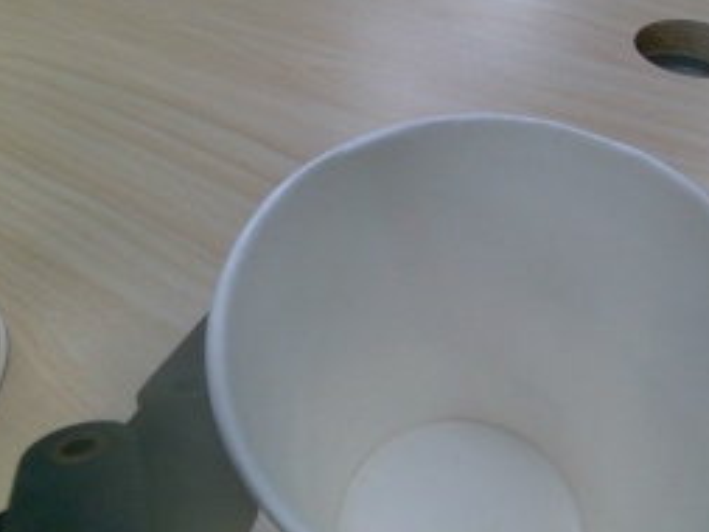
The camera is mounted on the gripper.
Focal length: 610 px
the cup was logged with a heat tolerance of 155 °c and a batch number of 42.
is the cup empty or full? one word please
empty

For this image, determine the depth of the surface at column 452, row 519. Answer in inches. Roughly is fine.
about 4 inches

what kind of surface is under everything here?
it's a light surface with a wood grain pattern.

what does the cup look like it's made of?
it looks like it's made of paper.

Tell me the distance from the viewpoint to the surface at column 96, row 329. Answer in inches. Roughly is fine.
about 7 inches

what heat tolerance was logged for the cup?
the cup's logged heat tolerance is 155 °c.

i need the depth for the surface at column 421, row 497
Answer in inches. Roughly is fine.
about 4 inches

Check which of the single white paper cup located at column 491, row 371 and the surface at column 4, row 88 is farther from the camera.
the surface at column 4, row 88

